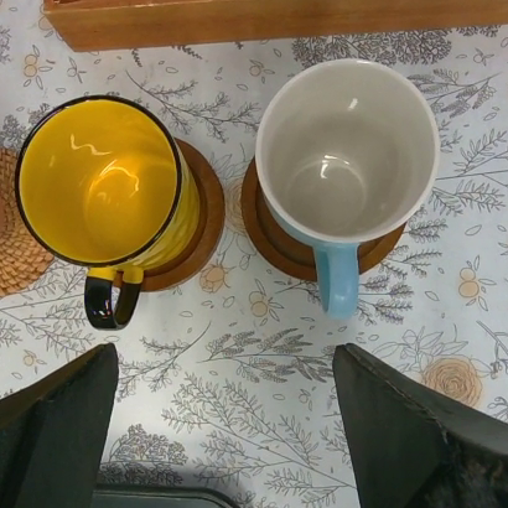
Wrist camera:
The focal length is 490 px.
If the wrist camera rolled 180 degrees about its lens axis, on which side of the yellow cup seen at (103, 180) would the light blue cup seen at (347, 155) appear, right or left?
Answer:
left
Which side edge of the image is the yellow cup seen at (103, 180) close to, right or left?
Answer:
left
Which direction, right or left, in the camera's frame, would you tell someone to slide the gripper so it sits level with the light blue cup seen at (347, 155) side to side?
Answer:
right
